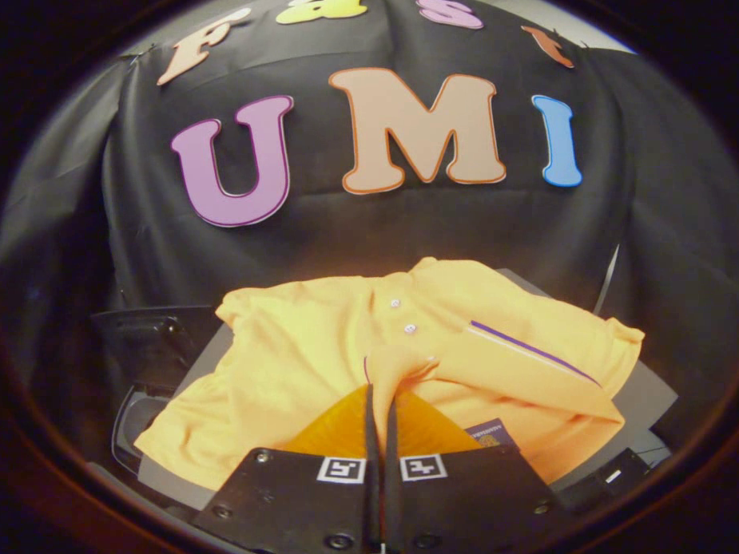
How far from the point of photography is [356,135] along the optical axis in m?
0.408

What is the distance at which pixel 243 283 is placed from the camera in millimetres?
554

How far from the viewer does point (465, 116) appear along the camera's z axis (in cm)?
38.9

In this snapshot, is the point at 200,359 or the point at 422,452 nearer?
the point at 422,452

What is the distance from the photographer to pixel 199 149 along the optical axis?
0.410 m

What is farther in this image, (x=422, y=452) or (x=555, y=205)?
(x=555, y=205)

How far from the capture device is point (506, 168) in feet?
1.456

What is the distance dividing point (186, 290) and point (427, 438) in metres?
0.678

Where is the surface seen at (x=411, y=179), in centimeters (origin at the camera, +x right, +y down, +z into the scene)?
(7.6, -21.0, 45.3)

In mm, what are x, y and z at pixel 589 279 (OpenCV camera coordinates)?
(659, 3, 585)

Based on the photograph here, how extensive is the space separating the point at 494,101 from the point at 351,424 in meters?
0.624

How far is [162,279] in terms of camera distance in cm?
52.7

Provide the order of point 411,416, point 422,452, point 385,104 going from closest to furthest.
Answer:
point 422,452 → point 411,416 → point 385,104

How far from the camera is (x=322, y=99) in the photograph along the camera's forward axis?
37.3cm

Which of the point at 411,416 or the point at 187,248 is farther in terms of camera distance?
the point at 187,248

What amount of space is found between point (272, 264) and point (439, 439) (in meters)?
0.525

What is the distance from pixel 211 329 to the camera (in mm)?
326

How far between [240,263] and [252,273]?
3.8 cm

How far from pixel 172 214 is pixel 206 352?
1.625 feet

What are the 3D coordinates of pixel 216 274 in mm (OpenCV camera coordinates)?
(-359, -10, 543)

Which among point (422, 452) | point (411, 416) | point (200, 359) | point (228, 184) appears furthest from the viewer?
point (228, 184)

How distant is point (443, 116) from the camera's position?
0.389 m

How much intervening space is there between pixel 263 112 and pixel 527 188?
574mm
